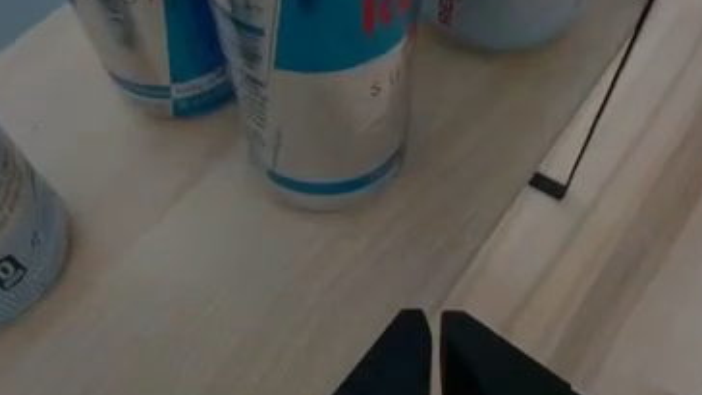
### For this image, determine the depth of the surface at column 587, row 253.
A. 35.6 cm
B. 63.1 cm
A

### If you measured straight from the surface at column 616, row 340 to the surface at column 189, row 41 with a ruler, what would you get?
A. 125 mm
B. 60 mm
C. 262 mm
C

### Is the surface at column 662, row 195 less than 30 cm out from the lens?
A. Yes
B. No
B

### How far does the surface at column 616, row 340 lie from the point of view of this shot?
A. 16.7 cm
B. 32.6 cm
B

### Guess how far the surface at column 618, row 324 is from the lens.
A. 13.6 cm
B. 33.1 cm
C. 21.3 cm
B

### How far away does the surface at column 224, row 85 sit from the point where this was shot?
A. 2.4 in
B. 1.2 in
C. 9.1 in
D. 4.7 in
C

